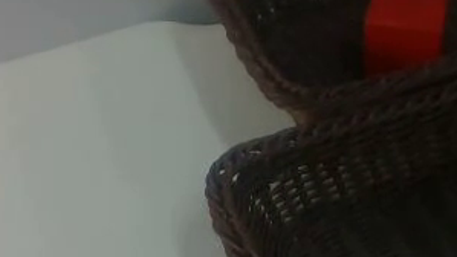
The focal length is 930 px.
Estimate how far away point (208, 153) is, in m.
0.62
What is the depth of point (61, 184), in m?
0.61
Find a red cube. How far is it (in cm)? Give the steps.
Position in the image: (408, 6)
Opposite edges: (365, 25), (443, 30)
Size in pixels = sqrt((443 - 365)**2 + (30 - 25)**2) = 78 px
True size ~ 4.9 cm
Distance from the camera = focal length * true size / size in pixels = 930 * 4.9 / 78 = 58.4 cm
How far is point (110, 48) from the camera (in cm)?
70.2
